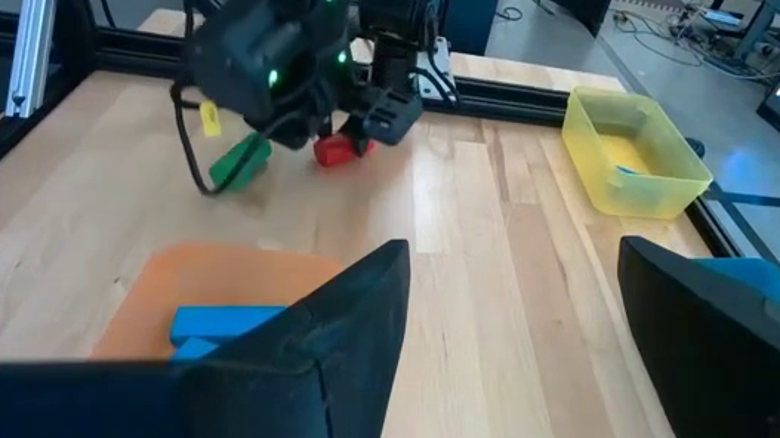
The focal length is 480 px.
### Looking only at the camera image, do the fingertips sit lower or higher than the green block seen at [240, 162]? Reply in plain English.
The fingertips are lower in the camera image.

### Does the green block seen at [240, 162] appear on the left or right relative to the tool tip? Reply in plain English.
The lateral correction needed for the green block seen at [240, 162] is to the left.

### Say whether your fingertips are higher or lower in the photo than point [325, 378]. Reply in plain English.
The fingertips are higher in the photo.

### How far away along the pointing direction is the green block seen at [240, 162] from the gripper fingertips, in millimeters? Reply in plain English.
The gripper's remaining advance to be level with the green block seen at [240, 162] is 325 mm.

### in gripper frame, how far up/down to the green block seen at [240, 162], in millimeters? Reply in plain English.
In the tool frame, the vertical correction needed to align with the green block seen at [240, 162] is 83 mm down.

